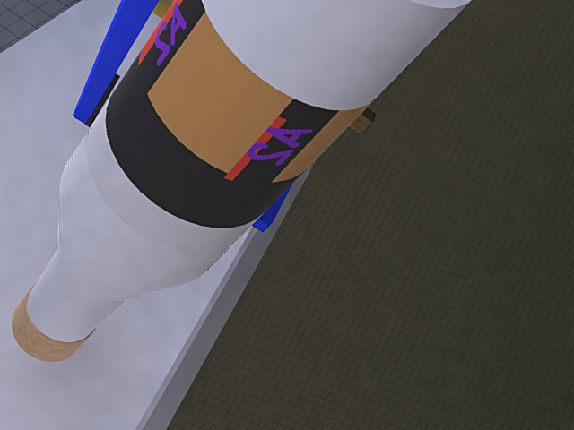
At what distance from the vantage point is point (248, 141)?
0.827 ft

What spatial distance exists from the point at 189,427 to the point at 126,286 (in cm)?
102.0

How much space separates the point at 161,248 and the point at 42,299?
0.086 metres

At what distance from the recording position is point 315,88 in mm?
236

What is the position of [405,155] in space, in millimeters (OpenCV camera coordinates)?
(198, -99, 1587)

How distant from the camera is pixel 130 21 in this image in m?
0.328

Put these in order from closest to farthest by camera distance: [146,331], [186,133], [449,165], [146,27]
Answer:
[186,133] → [146,331] → [146,27] → [449,165]

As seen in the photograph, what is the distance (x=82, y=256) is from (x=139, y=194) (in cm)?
4.4

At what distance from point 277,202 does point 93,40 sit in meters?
0.254

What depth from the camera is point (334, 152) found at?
5.234 feet

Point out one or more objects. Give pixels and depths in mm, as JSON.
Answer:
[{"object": "bottle", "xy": [209, 144], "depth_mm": 255}]

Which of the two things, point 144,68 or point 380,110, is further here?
point 380,110

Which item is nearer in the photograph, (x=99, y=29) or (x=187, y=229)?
(x=187, y=229)

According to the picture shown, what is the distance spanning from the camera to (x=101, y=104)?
0.997 feet

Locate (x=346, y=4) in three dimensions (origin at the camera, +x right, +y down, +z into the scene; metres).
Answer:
(0.014, -0.048, 0.216)

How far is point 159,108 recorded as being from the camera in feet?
0.849

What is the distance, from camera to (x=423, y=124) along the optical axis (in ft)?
5.347

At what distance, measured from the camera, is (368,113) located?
14.79 inches
